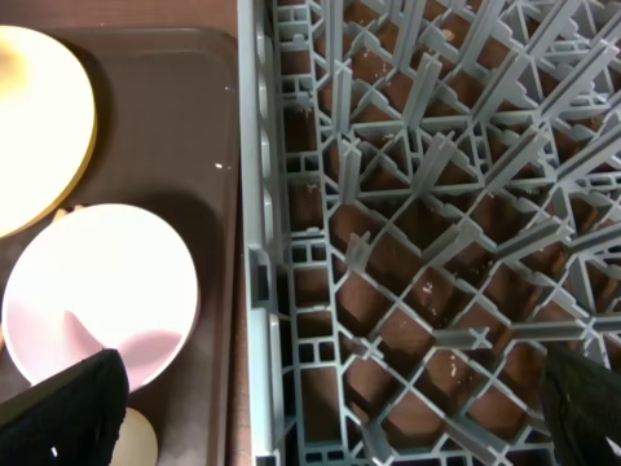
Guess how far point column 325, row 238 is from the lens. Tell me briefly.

About 11.6 inches.

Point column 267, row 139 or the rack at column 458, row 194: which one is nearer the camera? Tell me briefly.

Should be point column 267, row 139.

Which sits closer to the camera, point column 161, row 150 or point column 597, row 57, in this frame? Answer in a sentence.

The closer one is point column 597, row 57.

